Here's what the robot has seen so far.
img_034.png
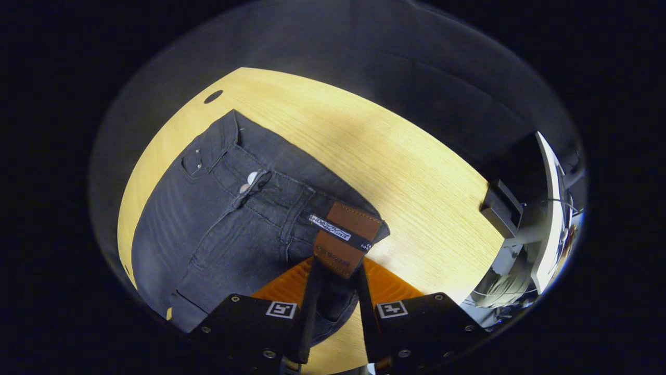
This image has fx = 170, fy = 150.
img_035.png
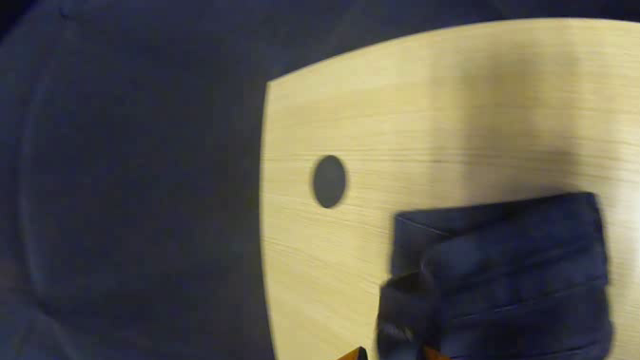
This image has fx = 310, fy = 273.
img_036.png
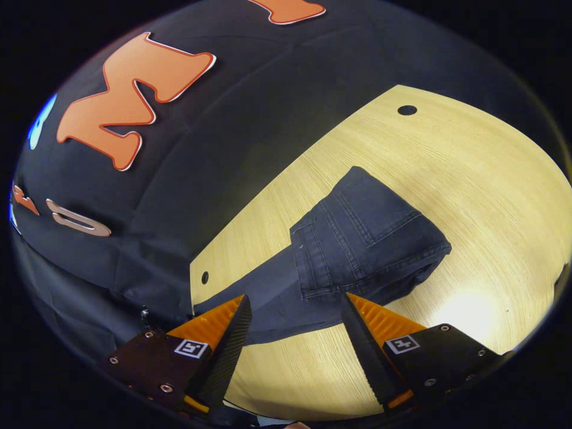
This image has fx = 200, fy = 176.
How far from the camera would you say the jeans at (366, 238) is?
Approximately 25.2 cm.

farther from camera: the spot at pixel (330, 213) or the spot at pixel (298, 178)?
The spot at pixel (298, 178).

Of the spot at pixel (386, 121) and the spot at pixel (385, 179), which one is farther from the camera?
The spot at pixel (386, 121).

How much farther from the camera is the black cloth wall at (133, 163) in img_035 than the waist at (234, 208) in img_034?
15.2 cm.

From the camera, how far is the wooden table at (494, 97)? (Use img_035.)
Approximately 17.5 cm.

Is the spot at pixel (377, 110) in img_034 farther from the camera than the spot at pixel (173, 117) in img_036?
Nope.

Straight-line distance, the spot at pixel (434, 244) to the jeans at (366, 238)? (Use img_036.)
Approximately 9.9 cm.

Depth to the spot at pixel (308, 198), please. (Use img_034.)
Approximately 14.6 cm.

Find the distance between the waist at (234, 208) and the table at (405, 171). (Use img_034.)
Approximately 19.1 cm.

